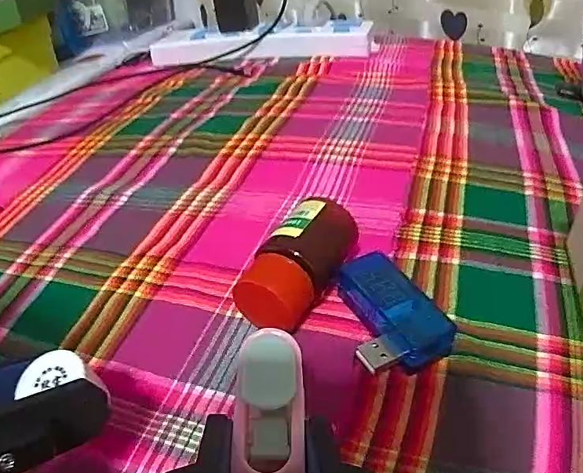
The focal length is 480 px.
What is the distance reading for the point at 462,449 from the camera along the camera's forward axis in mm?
141

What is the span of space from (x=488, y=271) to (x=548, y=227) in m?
0.056

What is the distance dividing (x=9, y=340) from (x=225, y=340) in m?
0.108

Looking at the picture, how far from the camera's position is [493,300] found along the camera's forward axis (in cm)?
19.3

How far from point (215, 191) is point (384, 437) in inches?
7.06

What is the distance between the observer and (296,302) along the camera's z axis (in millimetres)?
174

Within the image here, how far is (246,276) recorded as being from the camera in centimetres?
17.8

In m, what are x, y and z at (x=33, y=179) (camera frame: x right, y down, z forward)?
(-0.197, -0.050, 0.334)

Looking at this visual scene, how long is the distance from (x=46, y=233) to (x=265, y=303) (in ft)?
0.559

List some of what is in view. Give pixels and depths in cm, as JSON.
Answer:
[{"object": "plaid tablecloth", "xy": [186, 205], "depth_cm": 27.2}, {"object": "pink nail clipper", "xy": [269, 401], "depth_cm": 11.4}, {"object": "red-capped brown bottle", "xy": [301, 265], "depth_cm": 18.2}, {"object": "blue USB stick", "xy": [395, 311], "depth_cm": 17.3}]

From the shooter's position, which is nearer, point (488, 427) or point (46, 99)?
point (488, 427)

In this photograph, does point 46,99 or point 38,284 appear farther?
point 46,99

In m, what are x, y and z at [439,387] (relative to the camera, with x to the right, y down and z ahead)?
(0.054, 0.052, 0.162)

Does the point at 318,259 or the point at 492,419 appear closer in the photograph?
the point at 492,419

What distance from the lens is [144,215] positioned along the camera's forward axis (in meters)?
0.269

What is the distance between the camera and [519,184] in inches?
10.48

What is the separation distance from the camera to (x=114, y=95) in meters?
0.467

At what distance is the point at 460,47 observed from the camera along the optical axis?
512 mm
